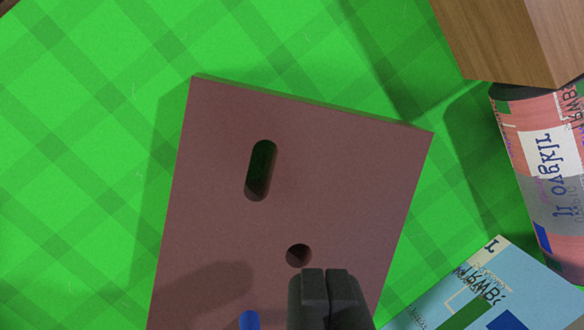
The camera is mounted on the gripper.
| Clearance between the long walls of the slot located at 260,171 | 1.3cm |
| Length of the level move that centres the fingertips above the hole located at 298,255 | 1.7cm |
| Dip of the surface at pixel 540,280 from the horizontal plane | 90° |
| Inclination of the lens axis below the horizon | 72° |
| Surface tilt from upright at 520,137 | 16° |
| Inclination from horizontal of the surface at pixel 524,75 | 90° |
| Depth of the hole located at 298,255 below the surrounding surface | 2.2cm |
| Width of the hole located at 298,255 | 1.5cm |
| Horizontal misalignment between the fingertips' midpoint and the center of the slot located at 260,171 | 3.5cm |
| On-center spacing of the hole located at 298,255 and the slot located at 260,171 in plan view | 5.1cm |
